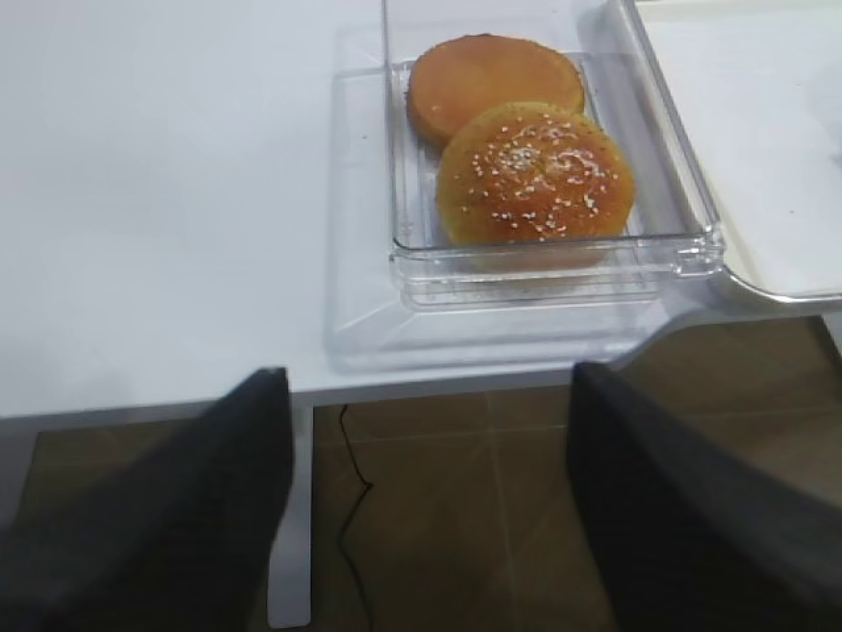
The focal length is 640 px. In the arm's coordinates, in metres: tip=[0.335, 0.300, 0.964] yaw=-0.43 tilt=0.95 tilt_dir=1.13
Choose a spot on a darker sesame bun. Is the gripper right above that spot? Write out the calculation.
Darker sesame bun: at (536, 175)
Spot straight below the gripper: (417, 569)
Offset right in the picture ~ 0.051 m
Offset up in the picture ~ 0.145 m
Picture right, in the arm's axes = (cos(yaw), sin(yaw)) = (cos(-0.43), sin(-0.43)) = (0.909, -0.417)
Picture up, in the arm's axes = (-sin(yaw), cos(yaw)) = (0.417, 0.909)
Move = offset right * picture right + offset up * picture up = 0.051 * (0.909, -0.417) + 0.145 * (0.417, 0.909) = (0.107, 0.111) m
Goal = tip + move = (0.335, 0.300) + (0.107, 0.111) = (0.442, 0.411) m
Distance to move = sqrt(0.107**2 + 0.111**2) = 0.154 m
Lined up (within 0.02 m)? 0.154 >= 0.02, so no
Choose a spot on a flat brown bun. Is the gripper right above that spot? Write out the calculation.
Flat brown bun: at (495, 83)
Spot straight below the gripper: (417, 569)
Offset right in the picture ~ 0.044 m
Offset up in the picture ~ 0.239 m
Picture right, in the arm's axes = (cos(yaw), sin(yaw)) = (cos(-0.43), sin(-0.43)) = (0.909, -0.417)
Picture up, in the arm's axes = (-sin(yaw), cos(yaw)) = (0.417, 0.909)
Move = offset right * picture right + offset up * picture up = 0.044 * (0.909, -0.417) + 0.239 * (0.417, 0.909) = (0.140, 0.199) m
Goal = tip + move = (0.335, 0.300) + (0.140, 0.199) = (0.475, 0.499) m
Distance to move = sqrt(0.140**2 + 0.199**2) = 0.243 m
Lined up (within 0.02 m)? 0.243 >= 0.02, so no
